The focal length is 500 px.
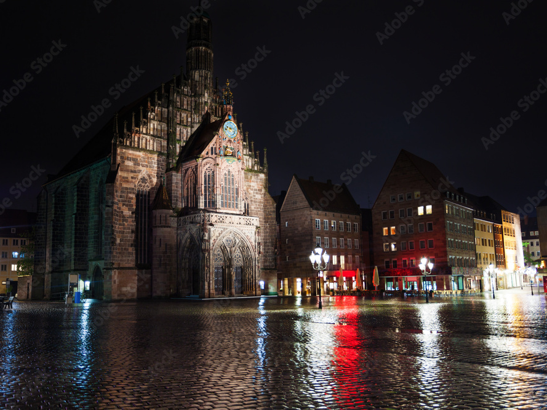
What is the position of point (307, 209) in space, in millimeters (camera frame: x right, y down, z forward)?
(4520, 574, 66470)

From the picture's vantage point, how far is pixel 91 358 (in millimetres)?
11549

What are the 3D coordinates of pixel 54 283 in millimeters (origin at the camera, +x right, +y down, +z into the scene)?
(-23477, 8438, 53090)

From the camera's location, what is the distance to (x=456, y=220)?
6924 cm

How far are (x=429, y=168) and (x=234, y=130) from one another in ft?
117

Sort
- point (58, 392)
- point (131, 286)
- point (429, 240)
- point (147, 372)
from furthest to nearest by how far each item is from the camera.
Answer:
point (429, 240) → point (131, 286) → point (147, 372) → point (58, 392)

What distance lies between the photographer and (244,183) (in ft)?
165

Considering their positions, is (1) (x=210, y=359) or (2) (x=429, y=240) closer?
(1) (x=210, y=359)

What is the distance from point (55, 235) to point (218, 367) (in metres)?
49.5

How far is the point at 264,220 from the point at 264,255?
3679mm

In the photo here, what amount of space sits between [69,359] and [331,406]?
6.86 m

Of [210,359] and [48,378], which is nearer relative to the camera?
[48,378]

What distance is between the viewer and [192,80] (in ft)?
177

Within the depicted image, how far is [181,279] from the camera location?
152 feet

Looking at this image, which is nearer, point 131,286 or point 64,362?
point 64,362

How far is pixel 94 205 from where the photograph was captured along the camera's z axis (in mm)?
50376

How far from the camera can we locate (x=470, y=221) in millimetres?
75018

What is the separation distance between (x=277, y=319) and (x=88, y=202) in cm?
3565

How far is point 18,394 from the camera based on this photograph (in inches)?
312

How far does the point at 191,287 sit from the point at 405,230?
113 ft

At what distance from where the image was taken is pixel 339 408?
7030 millimetres

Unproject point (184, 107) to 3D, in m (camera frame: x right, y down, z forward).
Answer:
(-9.27, -10.23, 51.91)

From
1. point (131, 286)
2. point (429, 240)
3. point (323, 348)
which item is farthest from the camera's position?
point (429, 240)
